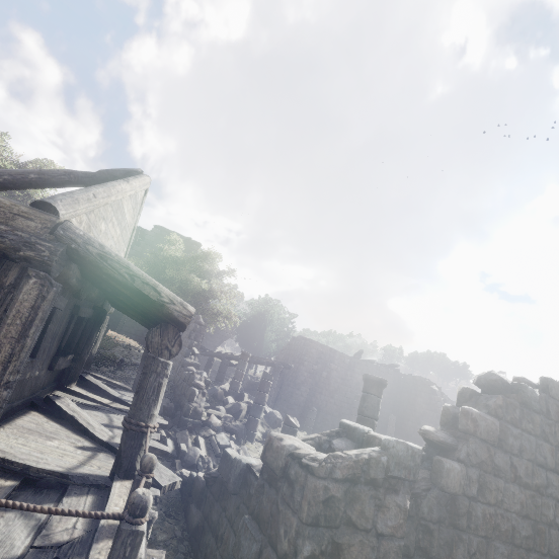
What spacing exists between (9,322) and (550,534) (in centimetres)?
888

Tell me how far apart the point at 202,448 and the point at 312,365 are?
16.2 metres

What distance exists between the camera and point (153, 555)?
3.60m

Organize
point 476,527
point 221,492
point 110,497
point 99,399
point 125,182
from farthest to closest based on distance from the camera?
point 99,399
point 125,182
point 221,492
point 476,527
point 110,497

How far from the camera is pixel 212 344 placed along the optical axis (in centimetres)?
2962

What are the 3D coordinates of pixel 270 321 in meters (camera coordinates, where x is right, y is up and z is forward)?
(-0.93, -4.93, 38.68)

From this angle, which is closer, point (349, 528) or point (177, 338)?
point (349, 528)

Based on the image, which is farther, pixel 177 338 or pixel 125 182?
pixel 125 182

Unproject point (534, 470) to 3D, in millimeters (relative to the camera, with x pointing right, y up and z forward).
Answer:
(4288, -3200, 5414)

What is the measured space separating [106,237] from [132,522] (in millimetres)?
7354

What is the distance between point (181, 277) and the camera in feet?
61.1

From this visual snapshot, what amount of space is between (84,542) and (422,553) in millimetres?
4004

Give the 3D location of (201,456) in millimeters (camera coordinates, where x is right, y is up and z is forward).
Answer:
(-2238, -5082, 9668)

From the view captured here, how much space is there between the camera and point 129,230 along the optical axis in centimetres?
1044

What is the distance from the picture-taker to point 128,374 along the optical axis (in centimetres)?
1470

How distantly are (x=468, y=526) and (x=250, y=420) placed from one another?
9.87 meters

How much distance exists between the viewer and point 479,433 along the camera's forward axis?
4.99 metres

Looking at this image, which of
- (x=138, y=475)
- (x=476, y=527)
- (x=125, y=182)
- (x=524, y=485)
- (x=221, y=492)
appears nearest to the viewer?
(x=138, y=475)

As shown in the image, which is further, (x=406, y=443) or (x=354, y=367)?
(x=354, y=367)

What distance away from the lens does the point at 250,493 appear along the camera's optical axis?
532cm

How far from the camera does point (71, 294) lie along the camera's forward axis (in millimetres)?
6981

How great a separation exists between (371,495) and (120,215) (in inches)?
329

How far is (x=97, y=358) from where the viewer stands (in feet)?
49.4
